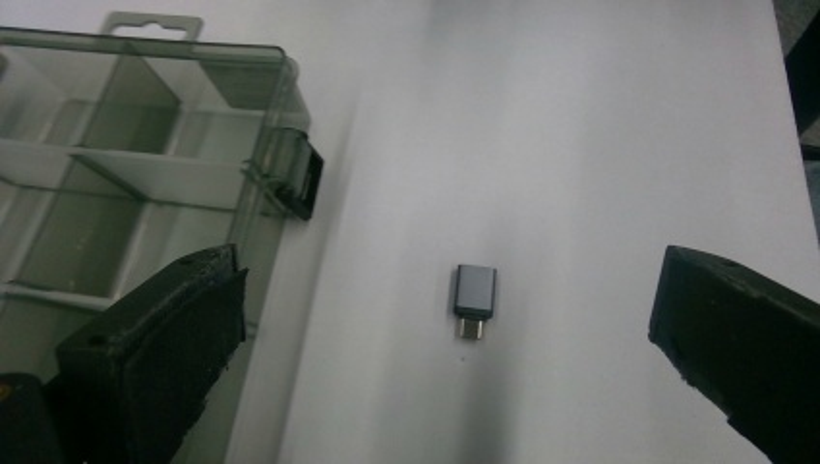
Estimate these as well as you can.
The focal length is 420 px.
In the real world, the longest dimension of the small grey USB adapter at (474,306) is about 2.7 centimeters.
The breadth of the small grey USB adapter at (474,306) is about 1.4 centimeters.
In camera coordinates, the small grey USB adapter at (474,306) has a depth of 15.2 centimeters.
